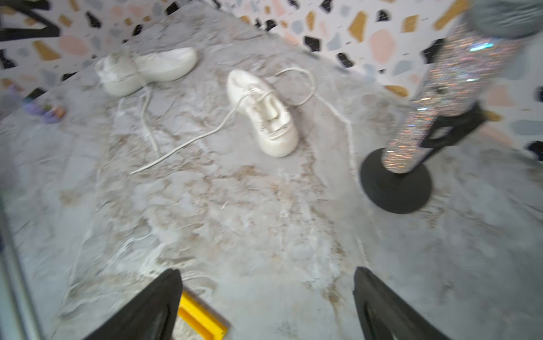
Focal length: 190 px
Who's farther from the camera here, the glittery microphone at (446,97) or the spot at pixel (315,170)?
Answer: The spot at pixel (315,170)
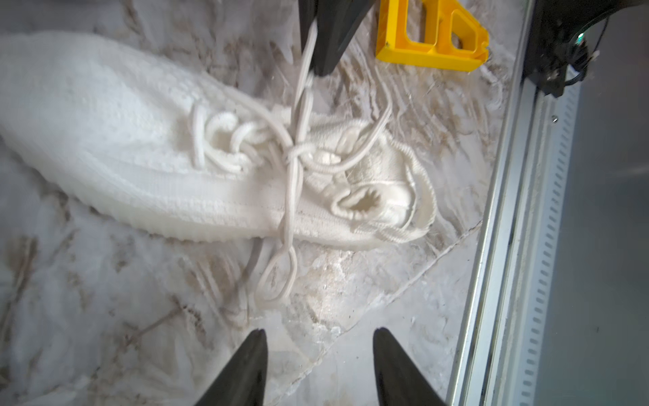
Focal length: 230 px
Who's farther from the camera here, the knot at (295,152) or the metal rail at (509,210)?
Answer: The metal rail
